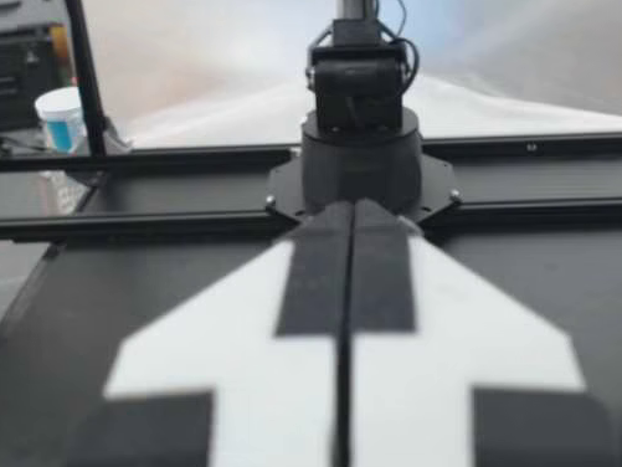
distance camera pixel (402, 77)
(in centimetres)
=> The depth is 72.8 centimeters.
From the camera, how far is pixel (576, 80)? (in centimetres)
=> I'd say 101.6 centimeters.
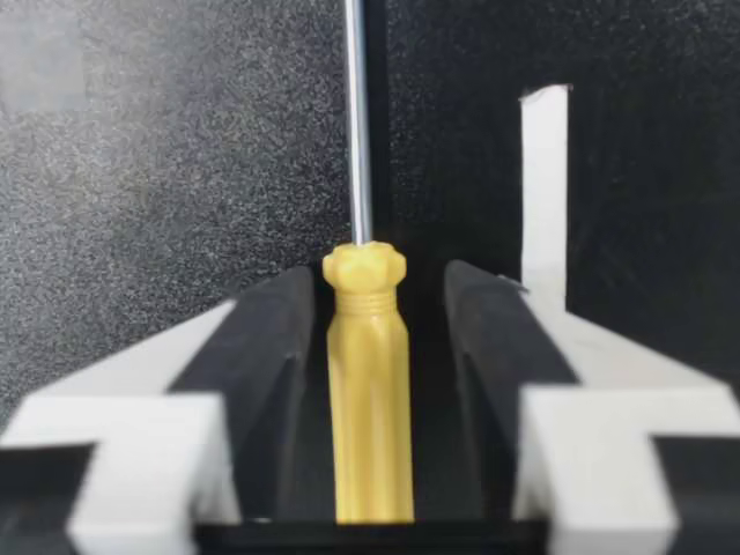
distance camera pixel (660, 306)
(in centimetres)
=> The depth is 15.6 centimeters.
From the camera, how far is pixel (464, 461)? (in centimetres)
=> I'd say 16.7 centimeters.
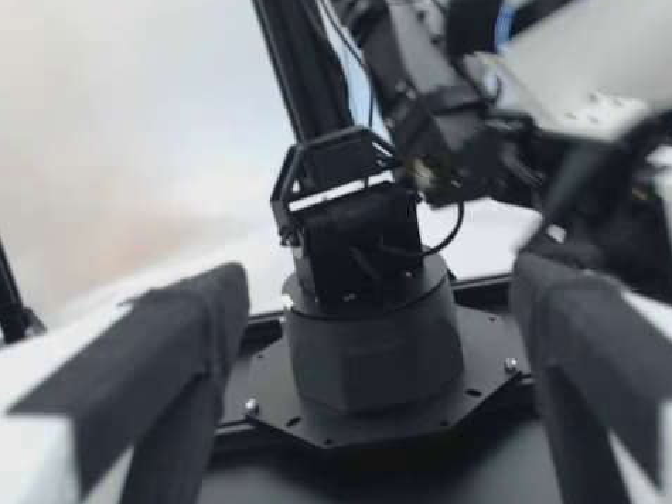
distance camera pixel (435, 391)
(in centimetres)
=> The depth is 63.6 centimeters.
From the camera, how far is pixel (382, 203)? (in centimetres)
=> I'd say 59.9 centimeters.
